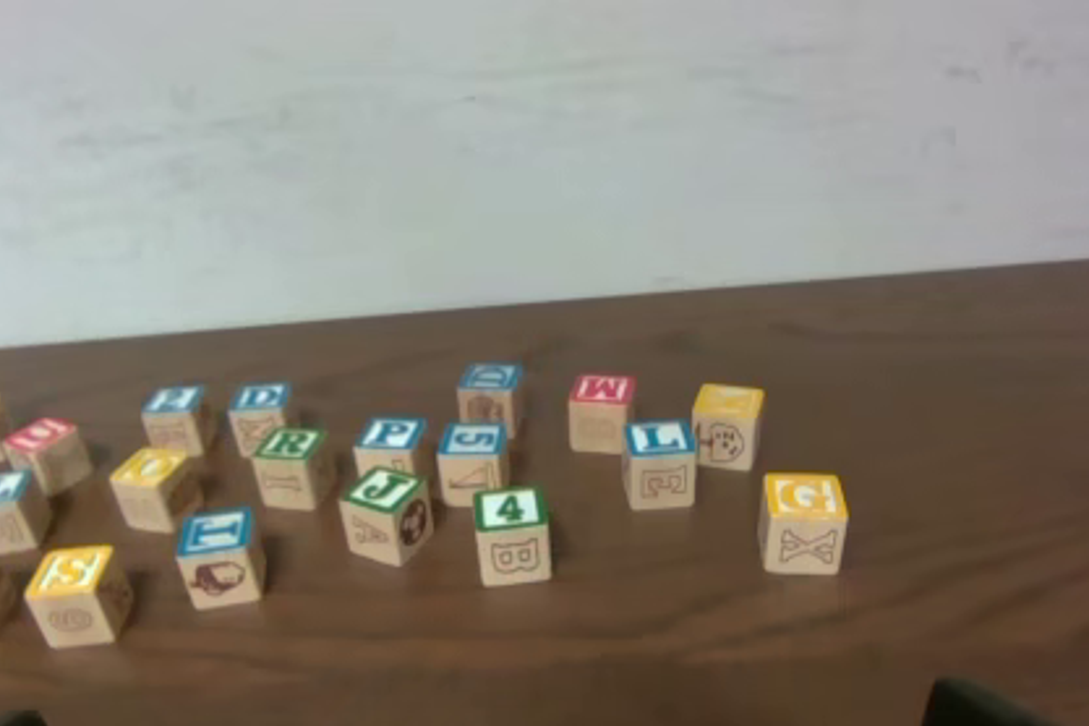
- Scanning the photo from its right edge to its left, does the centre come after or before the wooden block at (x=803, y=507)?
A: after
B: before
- A
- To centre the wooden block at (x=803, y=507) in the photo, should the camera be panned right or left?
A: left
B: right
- B
